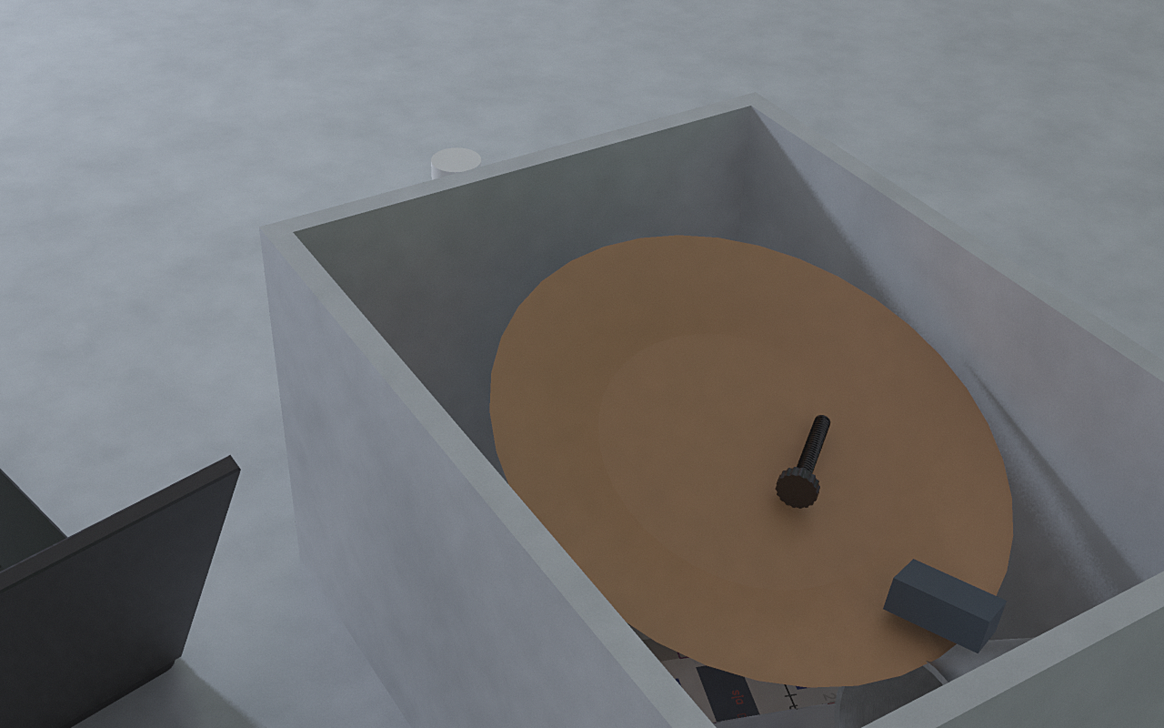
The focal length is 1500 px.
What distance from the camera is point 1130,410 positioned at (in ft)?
2.185

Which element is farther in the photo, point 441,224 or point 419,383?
point 441,224

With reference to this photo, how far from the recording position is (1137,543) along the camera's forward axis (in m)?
0.687

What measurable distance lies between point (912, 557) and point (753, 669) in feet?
0.367

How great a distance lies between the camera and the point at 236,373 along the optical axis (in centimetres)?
99.8

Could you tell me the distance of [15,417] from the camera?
37.66 inches

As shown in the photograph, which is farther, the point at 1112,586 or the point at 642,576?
the point at 1112,586

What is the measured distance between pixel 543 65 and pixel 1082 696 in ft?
3.137

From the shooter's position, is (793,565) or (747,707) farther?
(747,707)

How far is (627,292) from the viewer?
2.381 ft

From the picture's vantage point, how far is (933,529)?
685mm

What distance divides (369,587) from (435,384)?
0.129 metres

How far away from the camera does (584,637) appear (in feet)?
1.737

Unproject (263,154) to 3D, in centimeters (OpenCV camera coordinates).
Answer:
(-26.2, -17.3, 123.8)

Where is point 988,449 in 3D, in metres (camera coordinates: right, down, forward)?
(0.194, 0.041, 0.717)

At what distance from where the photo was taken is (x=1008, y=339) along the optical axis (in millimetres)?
720

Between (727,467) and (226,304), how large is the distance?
1.648 feet
